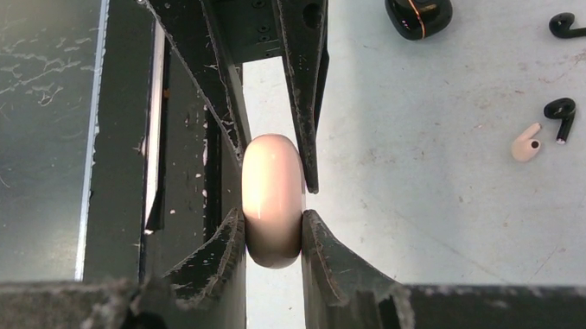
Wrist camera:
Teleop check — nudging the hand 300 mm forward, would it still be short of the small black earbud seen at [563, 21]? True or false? False
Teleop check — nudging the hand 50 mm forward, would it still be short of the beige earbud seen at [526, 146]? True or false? True
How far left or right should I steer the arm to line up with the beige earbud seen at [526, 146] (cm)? About 17.2 cm right, I think.
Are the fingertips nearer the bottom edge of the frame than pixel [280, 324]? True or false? False.
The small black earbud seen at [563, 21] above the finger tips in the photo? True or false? True.
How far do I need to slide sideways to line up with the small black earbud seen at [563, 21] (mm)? Probably 213 mm right.
